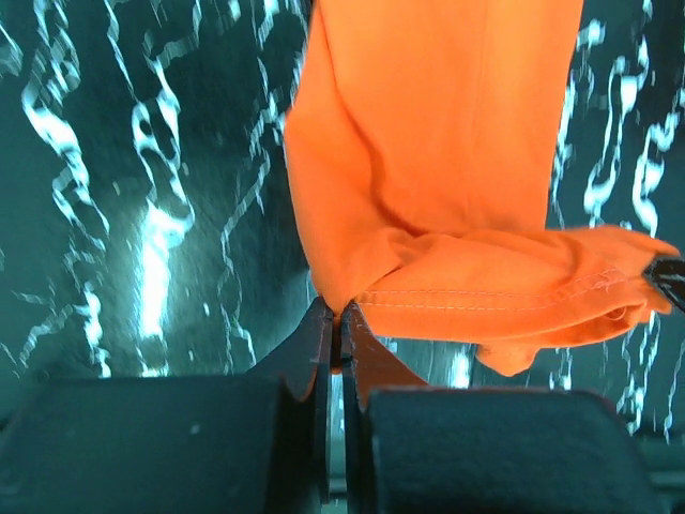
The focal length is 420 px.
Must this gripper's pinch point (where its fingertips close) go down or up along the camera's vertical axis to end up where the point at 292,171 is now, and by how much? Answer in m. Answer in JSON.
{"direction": "up", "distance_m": 0.065}

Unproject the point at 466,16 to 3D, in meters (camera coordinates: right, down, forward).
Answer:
(0.073, -0.146, 0.247)

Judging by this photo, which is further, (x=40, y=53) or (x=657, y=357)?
(x=657, y=357)

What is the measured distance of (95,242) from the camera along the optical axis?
9.27 inches

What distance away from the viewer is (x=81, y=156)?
0.230 metres

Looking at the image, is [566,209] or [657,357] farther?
[657,357]

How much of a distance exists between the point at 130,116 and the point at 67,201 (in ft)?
0.194

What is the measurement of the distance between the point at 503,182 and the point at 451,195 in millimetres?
39

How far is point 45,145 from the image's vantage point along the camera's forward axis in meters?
0.226

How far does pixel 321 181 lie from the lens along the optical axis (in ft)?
0.689

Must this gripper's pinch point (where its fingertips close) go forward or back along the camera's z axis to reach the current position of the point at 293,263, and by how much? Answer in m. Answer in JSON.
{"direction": "forward", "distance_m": 0.108}

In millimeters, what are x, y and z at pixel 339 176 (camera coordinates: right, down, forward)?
(-2, -45, 224)

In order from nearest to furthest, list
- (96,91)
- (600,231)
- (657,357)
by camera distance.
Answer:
(600,231), (96,91), (657,357)

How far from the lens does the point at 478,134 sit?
0.257m

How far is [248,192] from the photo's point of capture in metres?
0.248

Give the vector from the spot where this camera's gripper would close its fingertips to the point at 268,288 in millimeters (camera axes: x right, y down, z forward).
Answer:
(-45, -2, 107)

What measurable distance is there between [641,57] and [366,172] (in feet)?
0.727

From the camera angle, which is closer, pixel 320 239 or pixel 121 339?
pixel 320 239

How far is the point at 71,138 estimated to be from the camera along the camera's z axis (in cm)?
22.8

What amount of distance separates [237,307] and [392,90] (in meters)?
0.158

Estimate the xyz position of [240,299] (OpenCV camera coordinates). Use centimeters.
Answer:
(-6.3, 2.3, 25.4)

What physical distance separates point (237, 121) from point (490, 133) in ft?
0.508

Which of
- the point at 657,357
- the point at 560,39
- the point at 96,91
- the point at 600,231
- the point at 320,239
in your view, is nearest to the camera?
the point at 320,239

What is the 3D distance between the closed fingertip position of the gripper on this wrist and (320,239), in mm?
43

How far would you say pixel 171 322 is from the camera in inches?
9.74

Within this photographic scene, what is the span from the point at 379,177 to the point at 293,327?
0.106 metres

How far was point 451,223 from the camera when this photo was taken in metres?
0.253
